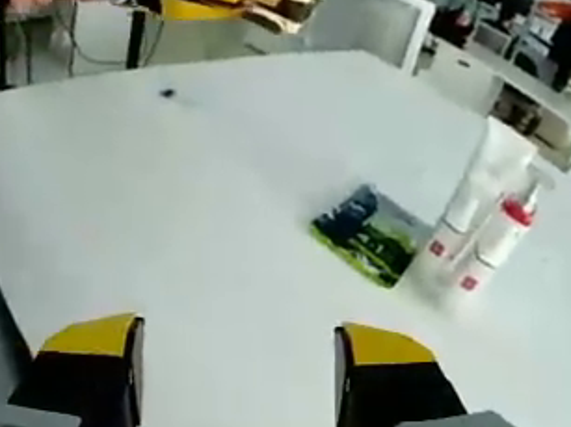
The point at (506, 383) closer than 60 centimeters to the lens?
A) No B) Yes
B)
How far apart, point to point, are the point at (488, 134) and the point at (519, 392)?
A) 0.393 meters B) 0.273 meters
B)
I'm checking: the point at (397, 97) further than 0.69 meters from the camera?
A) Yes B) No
A)
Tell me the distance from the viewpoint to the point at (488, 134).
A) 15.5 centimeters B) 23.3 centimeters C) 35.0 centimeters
C)
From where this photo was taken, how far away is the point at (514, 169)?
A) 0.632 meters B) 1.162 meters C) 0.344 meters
C)
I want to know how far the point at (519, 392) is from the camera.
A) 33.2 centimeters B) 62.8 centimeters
A)
